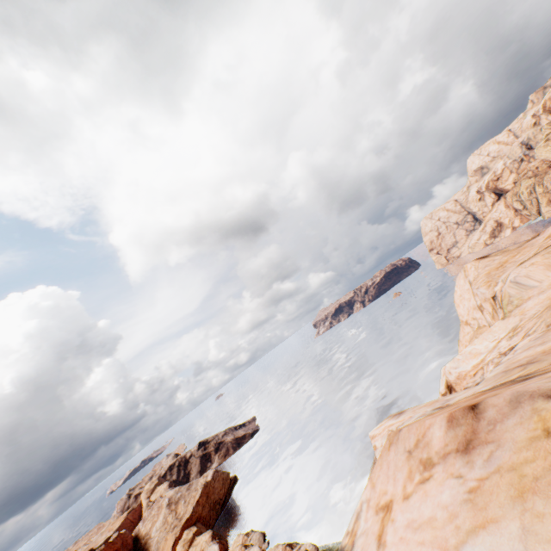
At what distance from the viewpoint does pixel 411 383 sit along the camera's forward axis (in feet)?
194

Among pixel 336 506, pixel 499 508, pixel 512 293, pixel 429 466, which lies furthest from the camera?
pixel 336 506

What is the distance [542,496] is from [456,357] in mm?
17907

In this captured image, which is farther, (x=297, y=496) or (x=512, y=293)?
(x=297, y=496)

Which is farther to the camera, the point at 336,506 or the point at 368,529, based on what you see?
the point at 336,506

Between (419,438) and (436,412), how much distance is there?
1.07m

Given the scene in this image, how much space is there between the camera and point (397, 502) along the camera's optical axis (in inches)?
165

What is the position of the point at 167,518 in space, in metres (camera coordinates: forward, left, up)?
(64.38, 25.25, -56.83)

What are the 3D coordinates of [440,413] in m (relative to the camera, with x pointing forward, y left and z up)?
(4.89, -2.93, -2.45)

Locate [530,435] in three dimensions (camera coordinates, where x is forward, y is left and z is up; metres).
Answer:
(2.81, -2.60, -1.63)

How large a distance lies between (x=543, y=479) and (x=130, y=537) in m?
96.7

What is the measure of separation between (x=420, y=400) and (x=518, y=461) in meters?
58.2

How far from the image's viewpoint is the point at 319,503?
43.9 metres

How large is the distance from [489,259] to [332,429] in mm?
53683

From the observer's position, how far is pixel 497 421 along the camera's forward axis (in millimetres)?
3402

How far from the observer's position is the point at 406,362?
70.1 meters

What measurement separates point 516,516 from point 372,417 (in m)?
63.4

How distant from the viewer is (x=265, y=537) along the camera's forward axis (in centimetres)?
4475

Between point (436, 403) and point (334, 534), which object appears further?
point (334, 534)

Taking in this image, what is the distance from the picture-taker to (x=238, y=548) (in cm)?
4116

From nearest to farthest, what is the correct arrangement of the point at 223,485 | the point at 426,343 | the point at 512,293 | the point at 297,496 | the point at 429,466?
the point at 429,466 < the point at 512,293 < the point at 297,496 < the point at 223,485 < the point at 426,343

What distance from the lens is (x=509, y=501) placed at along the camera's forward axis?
2518 mm

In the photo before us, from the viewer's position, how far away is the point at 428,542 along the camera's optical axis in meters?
3.05
